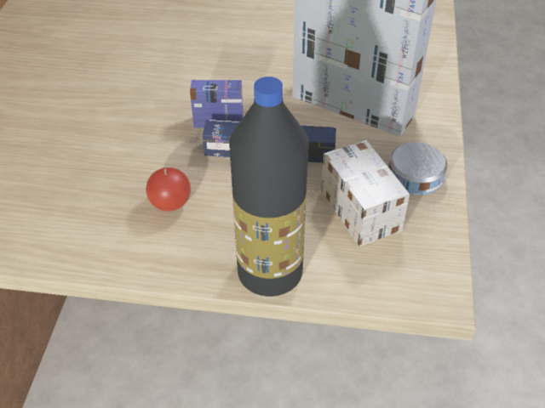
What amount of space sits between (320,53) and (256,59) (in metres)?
0.198

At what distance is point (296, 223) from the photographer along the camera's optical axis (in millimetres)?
846

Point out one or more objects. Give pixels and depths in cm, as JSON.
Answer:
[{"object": "can", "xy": [418, 167], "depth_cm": 104.2}, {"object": "box", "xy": [364, 192], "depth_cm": 95.2}]

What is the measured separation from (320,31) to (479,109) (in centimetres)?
145.3

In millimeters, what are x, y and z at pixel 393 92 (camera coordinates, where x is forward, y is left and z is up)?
(1086, -184, 170)

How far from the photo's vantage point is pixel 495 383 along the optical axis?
5.617ft

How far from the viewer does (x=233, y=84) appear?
1110 mm

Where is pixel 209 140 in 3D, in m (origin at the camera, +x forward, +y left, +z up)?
(1.086, 0.096, 0.096)

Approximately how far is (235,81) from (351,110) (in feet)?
0.635

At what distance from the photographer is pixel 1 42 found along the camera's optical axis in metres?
1.319

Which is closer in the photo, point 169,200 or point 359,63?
point 169,200

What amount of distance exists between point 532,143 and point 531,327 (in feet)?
2.333

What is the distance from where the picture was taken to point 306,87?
3.858ft

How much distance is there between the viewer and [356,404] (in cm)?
167.8

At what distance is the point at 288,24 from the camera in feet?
4.445

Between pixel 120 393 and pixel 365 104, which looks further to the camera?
pixel 120 393

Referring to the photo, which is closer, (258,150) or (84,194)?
(258,150)

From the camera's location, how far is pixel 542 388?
1703mm
